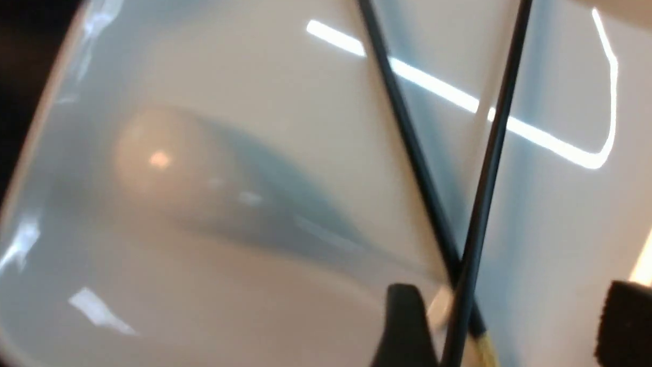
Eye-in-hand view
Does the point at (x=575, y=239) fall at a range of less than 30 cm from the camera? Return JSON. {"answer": true}
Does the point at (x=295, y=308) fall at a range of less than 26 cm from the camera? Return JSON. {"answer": true}
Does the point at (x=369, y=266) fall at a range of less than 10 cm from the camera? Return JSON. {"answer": false}
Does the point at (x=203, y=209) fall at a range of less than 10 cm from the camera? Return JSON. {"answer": false}
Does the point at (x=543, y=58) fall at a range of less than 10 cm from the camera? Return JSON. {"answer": false}
